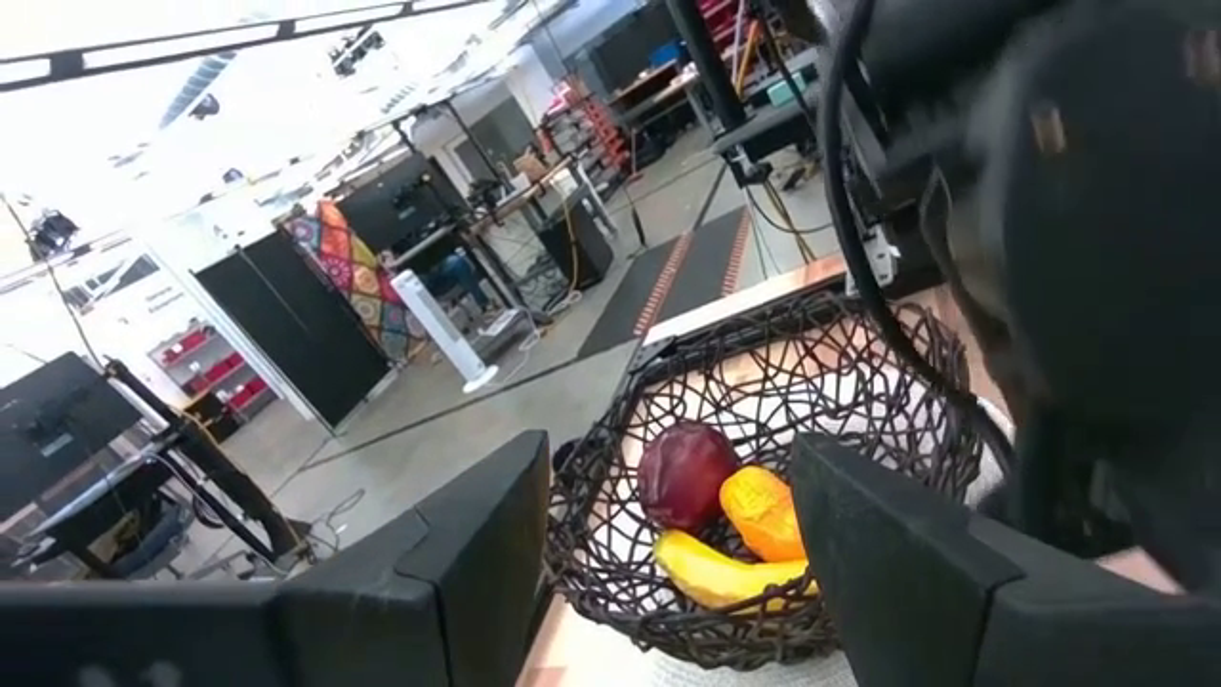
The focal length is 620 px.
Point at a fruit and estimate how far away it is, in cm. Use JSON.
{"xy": [689, 460], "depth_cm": 47.7}
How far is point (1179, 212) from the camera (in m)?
0.105
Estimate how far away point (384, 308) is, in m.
5.168
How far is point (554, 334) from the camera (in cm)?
410.2
